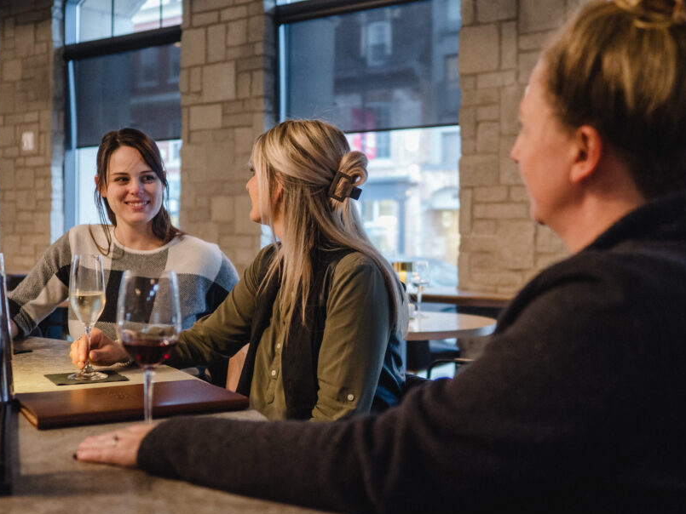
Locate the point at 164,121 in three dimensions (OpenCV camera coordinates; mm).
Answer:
(-1508, -1151, 6333)

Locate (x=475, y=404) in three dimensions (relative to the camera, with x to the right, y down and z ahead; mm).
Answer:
(135, 151, 751)

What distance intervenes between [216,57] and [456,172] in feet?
6.88

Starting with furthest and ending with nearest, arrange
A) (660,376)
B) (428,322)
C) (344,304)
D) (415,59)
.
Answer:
(415,59) > (428,322) > (344,304) > (660,376)

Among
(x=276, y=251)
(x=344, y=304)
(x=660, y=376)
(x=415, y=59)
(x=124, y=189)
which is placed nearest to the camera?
(x=660, y=376)

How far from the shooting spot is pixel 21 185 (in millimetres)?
6981

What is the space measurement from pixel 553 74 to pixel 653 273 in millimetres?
294

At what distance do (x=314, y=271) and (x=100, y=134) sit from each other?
564 cm

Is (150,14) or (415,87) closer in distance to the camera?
(415,87)

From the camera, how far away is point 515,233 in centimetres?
448

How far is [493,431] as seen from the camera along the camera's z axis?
0.74 m

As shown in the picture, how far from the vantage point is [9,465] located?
925 mm

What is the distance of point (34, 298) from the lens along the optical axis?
248 cm

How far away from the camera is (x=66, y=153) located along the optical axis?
6885 millimetres

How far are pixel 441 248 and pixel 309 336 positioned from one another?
11.8ft

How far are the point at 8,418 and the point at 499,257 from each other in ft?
12.1

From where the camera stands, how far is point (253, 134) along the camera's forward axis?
18.1 feet

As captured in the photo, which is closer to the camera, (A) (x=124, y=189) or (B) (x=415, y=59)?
(A) (x=124, y=189)

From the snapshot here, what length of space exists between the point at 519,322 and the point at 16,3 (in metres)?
7.35

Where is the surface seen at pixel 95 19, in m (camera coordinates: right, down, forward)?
(-2.22, -2.13, 6.72)

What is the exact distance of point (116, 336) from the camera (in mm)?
2310

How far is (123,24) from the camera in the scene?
6.51 metres
